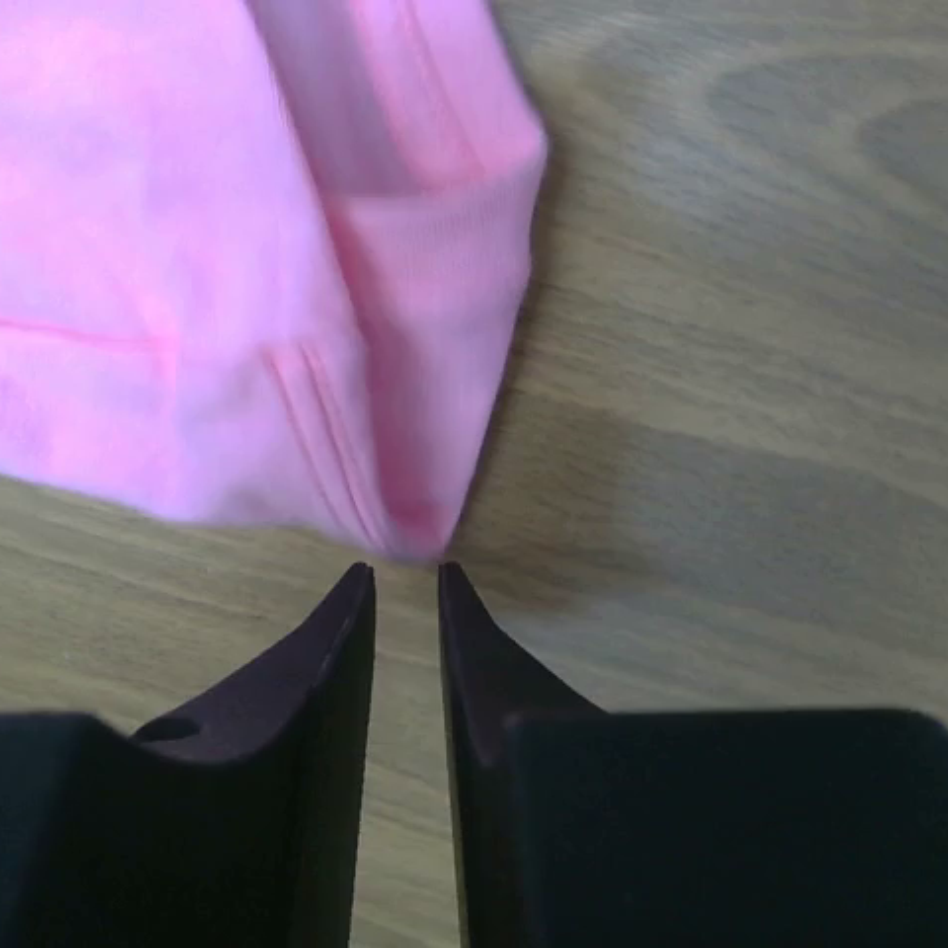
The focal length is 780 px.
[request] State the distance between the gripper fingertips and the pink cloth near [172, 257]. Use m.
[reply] 0.074
